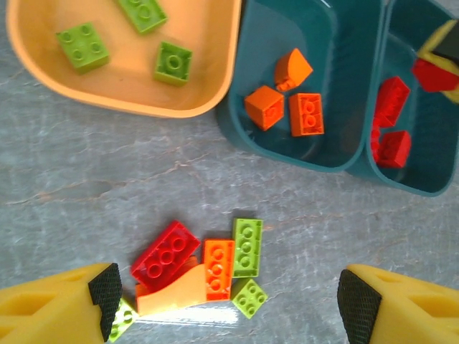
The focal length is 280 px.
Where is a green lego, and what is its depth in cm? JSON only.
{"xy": [87, 53], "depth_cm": 24.1}
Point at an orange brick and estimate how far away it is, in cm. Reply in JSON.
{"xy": [306, 118], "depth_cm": 32.5}
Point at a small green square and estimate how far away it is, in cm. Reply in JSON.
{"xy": [249, 297], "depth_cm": 30.4}
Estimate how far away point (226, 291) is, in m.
0.301
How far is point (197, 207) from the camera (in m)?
0.302
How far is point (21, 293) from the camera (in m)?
0.069
